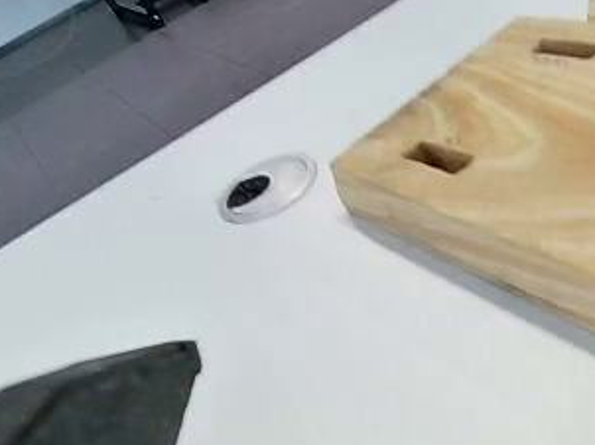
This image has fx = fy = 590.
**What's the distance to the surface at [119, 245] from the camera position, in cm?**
33.8 centimeters.

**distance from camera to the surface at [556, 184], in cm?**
20.6 centimeters.

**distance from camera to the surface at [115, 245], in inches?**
13.4 inches.

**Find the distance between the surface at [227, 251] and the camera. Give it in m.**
0.294 meters.

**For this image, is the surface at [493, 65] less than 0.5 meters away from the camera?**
Yes.

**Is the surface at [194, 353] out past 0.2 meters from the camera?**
No.

